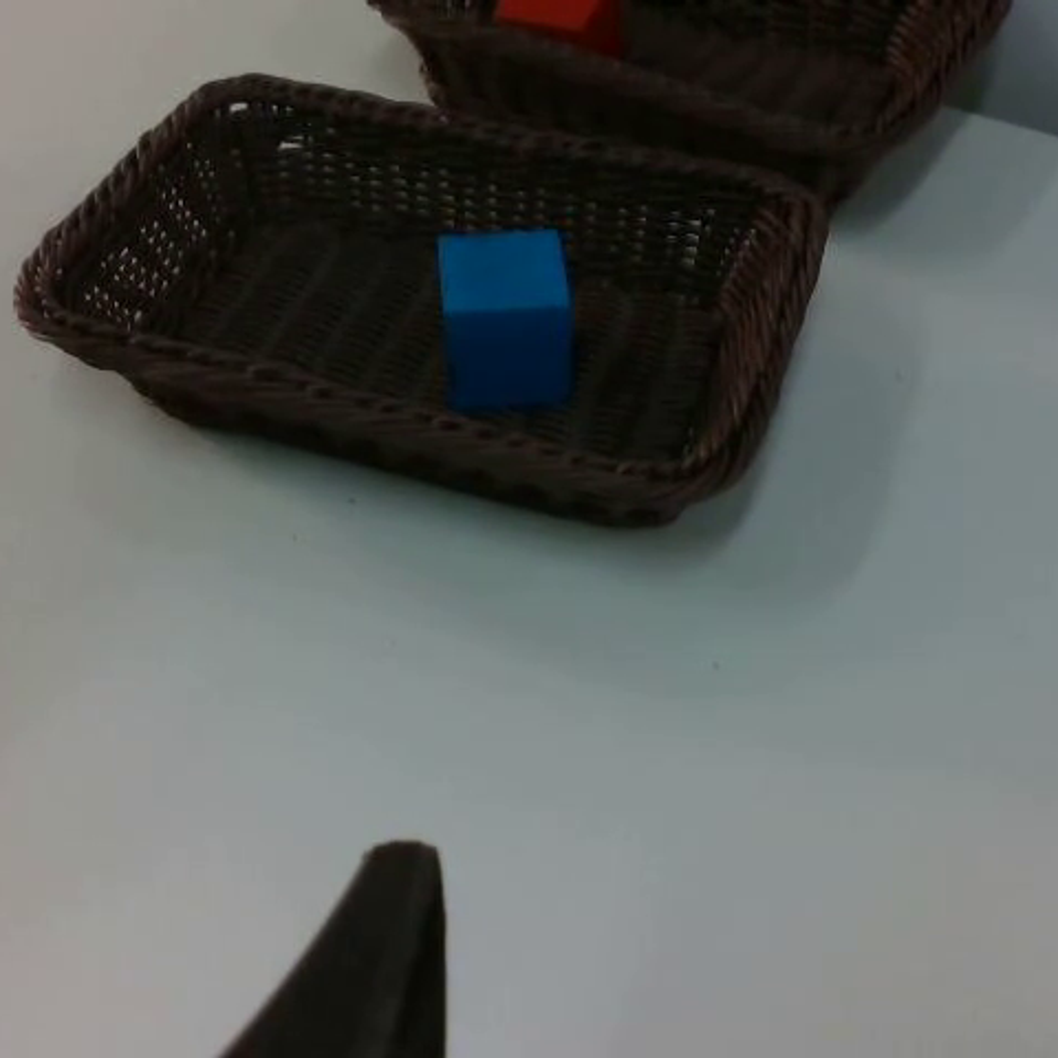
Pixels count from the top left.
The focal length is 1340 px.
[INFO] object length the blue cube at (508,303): 68 mm
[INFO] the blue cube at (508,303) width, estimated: 48 mm
